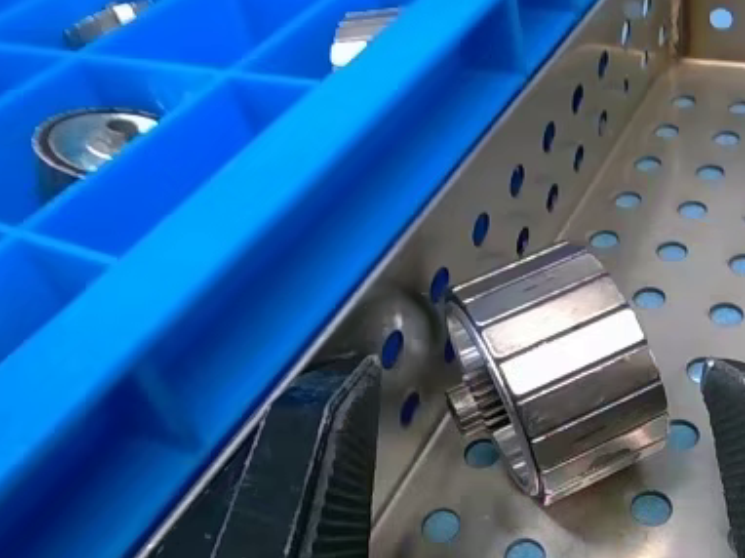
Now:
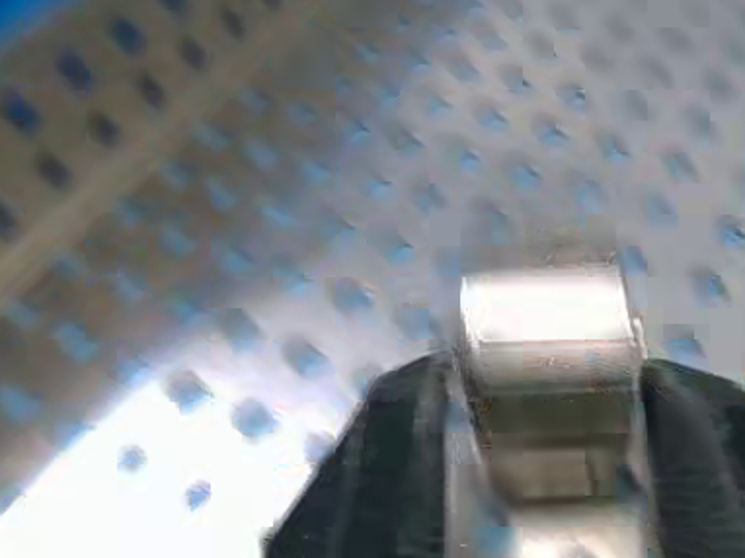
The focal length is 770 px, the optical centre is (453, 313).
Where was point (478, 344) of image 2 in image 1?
moved
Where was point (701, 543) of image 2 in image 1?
on the gripper
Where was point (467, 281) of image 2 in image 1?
moved
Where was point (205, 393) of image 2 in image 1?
out of view
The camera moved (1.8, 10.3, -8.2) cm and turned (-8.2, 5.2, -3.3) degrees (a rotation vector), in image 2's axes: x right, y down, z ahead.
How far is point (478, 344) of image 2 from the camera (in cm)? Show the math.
Match in image 1: it moved, so can't triangulate
Depth by eye ≈ 9.5 cm
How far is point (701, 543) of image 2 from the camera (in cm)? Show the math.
Match in image 1: it moves with the camera, so can't triangulate
Depth by eye ≈ 7.5 cm
